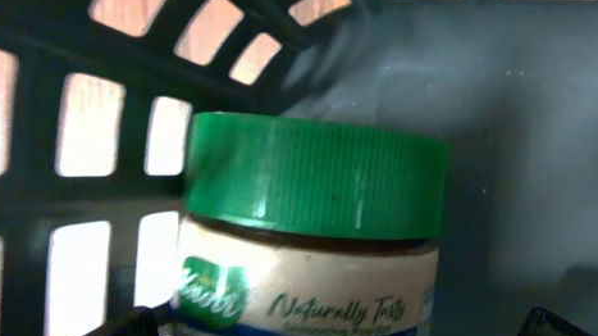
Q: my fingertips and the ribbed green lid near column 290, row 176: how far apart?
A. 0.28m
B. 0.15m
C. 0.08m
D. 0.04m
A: D
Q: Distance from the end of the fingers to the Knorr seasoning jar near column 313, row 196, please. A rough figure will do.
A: 0.03m.
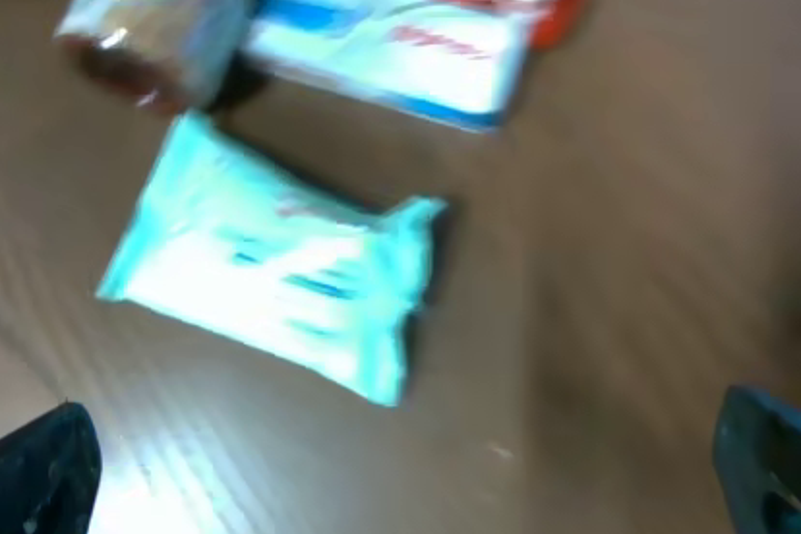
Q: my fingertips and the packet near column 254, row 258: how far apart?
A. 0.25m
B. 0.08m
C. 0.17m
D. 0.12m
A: C
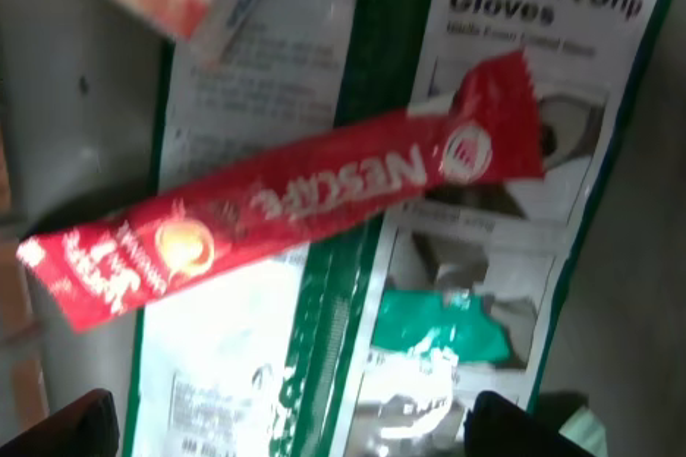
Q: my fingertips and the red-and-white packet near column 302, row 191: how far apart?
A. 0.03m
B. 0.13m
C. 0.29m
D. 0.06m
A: D
